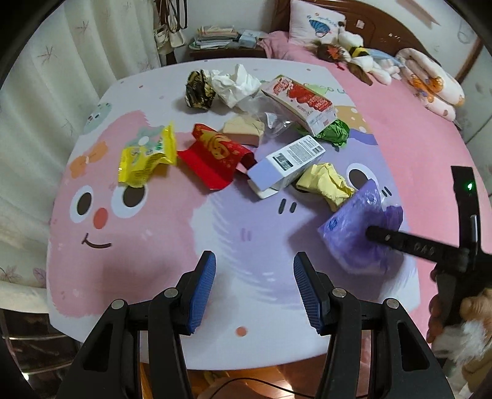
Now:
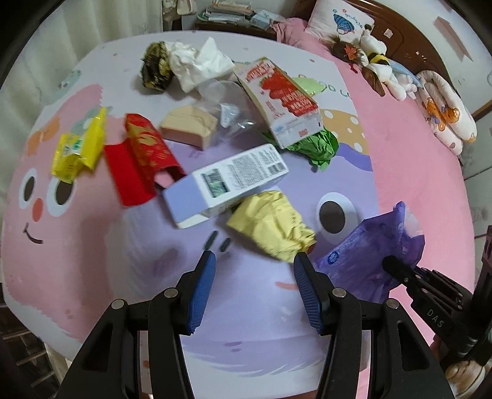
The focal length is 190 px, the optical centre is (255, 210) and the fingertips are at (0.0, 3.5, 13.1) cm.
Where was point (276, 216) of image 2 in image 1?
[330, 175]
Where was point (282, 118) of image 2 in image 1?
[312, 114]
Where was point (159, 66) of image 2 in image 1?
[204, 89]
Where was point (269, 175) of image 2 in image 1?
[314, 154]
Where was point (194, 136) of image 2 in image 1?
[252, 136]
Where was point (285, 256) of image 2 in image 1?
[340, 200]
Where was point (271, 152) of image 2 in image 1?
[310, 140]
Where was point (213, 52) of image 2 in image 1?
[245, 75]
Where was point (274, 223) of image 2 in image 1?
[330, 178]
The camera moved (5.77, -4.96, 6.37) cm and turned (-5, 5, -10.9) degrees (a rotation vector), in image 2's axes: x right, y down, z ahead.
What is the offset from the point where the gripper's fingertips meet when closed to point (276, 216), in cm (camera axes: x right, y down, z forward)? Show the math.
Same point in image 1: (330, 175)
Lens distortion: too large to triangulate
Depth by eye ≈ 15.1 cm
Right of the camera = (x - centre x) · depth / focal length = (276 - 255) · 15.1 / 190 = 1.7 cm
Down from the camera = (y - centre y) · depth / focal length = (216 - 210) · 15.1 / 190 = 0.5 cm
Offset = (right, down, depth) - fingertips = (1.7, 0.5, 15.1) - (0.0, 3.5, 13.1) = (1.7, -3.0, 2.0) cm
If I closed now, would that point be between the fingertips? no
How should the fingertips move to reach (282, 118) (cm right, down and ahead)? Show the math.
Same point in image 1: (312, 114)
Lens distortion: too large to triangulate
Depth by eye ≈ 15.5 cm
Right of the camera ≈ 2.4 cm
Down from the camera ≈ -8.3 cm
Offset = (right, down, depth) - fingertips = (2.4, -8.3, 15.5) - (0.0, 3.5, 13.1) = (2.4, -11.8, 2.4) cm
If I closed now, would that point be between the fingertips? no
